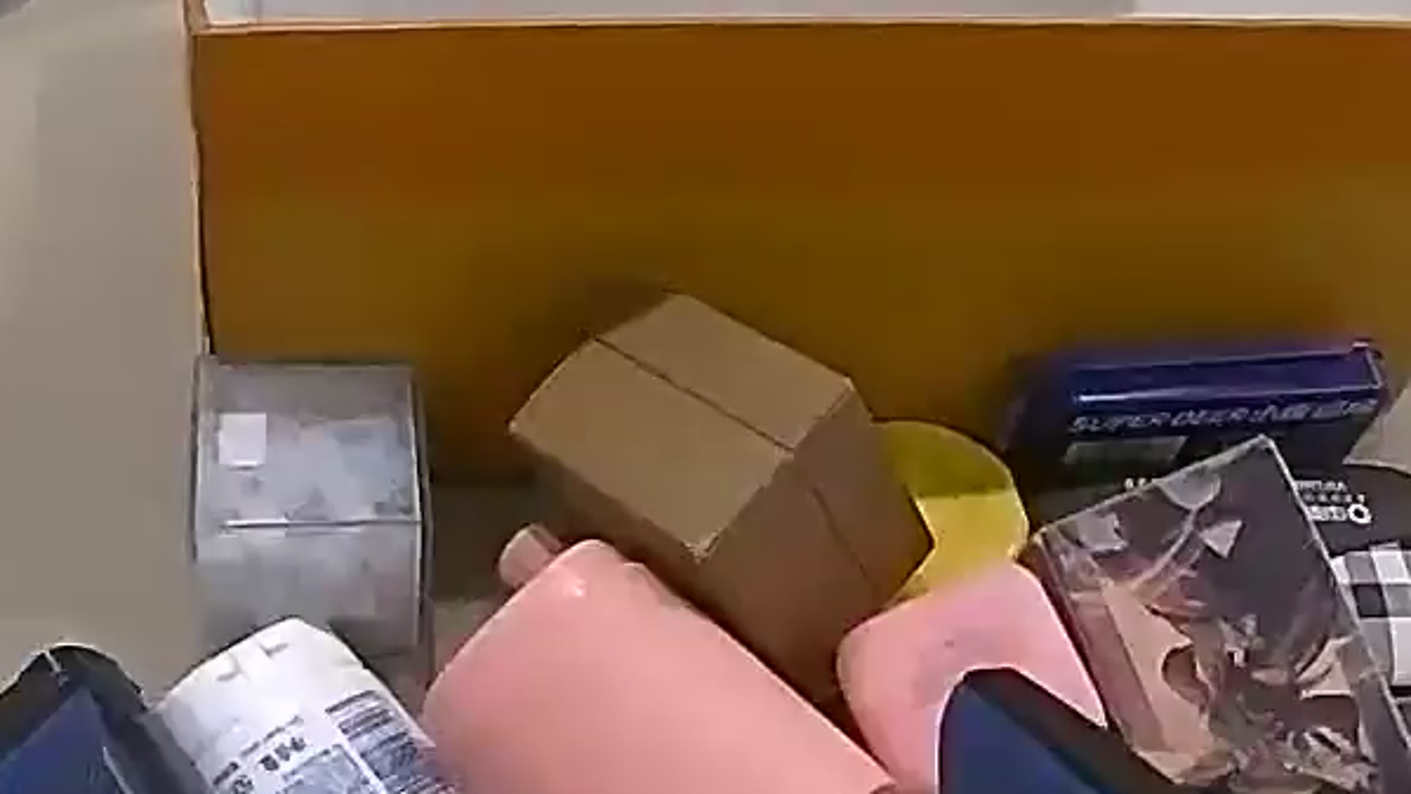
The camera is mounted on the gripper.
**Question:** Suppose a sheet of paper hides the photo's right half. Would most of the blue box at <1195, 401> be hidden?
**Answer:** yes

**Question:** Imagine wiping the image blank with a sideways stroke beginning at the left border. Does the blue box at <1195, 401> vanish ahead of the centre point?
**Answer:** no

